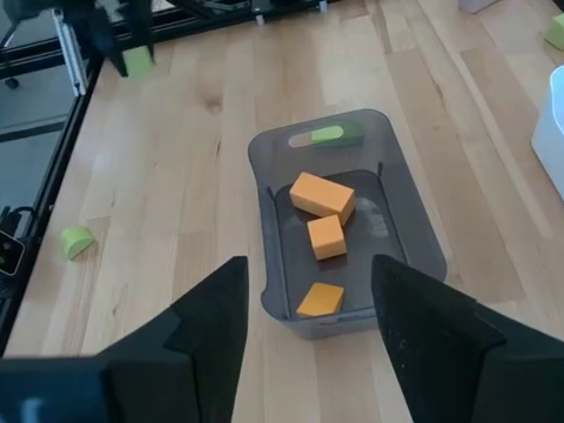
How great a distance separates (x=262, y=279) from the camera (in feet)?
1.27

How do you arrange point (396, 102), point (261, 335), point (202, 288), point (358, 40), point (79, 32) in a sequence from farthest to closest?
1. point (79, 32)
2. point (358, 40)
3. point (396, 102)
4. point (261, 335)
5. point (202, 288)

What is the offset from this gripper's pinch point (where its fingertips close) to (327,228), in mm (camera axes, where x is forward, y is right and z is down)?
(253, 33, -3)

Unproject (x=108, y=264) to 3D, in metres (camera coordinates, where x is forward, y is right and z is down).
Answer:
(0.435, -0.199, 0.061)

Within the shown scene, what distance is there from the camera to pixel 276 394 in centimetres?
32.5

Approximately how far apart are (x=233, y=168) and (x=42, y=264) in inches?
10.15

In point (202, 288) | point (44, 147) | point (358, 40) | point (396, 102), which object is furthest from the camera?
point (44, 147)

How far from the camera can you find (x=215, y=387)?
0.07 m

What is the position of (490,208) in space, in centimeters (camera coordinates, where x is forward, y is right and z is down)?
(38.1, 20.7, -0.3)

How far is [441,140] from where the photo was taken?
0.44m

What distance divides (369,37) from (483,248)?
36.9cm

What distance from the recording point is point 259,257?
402mm

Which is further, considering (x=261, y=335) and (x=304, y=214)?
(x=304, y=214)

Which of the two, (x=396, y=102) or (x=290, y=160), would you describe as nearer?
(x=290, y=160)

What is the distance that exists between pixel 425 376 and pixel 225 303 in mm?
44

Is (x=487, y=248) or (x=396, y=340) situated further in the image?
(x=487, y=248)

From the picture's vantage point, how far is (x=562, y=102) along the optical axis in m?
0.39

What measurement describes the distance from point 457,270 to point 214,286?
0.33m

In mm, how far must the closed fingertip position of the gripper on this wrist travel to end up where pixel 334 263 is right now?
275

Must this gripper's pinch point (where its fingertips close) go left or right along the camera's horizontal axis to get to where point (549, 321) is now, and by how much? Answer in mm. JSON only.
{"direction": "right", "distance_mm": 211}

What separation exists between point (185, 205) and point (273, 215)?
11.5 centimetres

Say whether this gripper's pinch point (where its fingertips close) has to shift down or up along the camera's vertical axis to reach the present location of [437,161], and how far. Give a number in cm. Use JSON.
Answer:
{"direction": "up", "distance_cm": 7.4}

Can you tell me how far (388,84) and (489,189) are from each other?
0.20 metres

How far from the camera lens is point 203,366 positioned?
6.2cm

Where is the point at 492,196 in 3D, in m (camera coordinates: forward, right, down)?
(0.388, 0.214, -0.015)

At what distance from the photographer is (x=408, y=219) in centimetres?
37.6

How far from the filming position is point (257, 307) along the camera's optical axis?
0.37 m
